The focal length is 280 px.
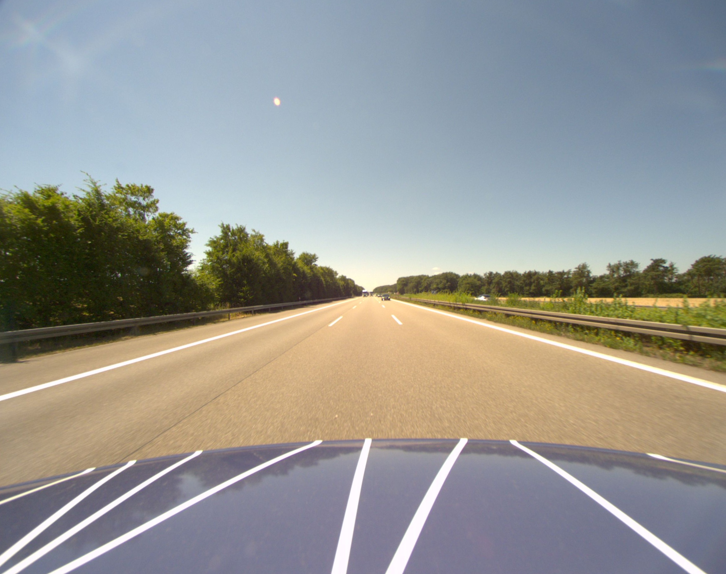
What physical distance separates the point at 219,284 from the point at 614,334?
2424 centimetres

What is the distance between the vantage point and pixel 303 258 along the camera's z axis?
5598cm

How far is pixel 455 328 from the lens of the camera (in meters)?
12.2

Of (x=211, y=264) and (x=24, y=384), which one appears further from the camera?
(x=211, y=264)

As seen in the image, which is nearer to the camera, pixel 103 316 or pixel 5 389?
pixel 5 389

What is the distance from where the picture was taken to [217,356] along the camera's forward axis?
7975mm

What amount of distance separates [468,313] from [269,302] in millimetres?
21066

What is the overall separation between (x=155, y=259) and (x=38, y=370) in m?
9.68

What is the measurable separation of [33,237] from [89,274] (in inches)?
107

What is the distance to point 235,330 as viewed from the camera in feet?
46.5

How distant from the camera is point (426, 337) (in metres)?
10.2

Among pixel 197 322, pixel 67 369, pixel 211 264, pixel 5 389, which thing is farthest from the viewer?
pixel 211 264

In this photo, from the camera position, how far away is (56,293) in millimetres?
11428

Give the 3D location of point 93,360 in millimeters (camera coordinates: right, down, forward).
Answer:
(-7521, 2080, 7980)

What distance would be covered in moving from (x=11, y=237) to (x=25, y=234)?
61cm

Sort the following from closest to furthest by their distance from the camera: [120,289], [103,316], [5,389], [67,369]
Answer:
[5,389], [67,369], [103,316], [120,289]

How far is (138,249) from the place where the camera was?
1524cm

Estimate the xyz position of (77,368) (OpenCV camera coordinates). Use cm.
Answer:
(-720, 206, 722)

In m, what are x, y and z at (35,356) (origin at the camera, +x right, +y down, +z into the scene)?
(-10.54, 2.25, 9.25)

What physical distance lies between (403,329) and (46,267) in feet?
45.8

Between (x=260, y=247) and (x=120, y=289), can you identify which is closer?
(x=120, y=289)

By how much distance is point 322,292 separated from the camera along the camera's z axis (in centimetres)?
6385

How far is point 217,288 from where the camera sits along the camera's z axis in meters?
23.1
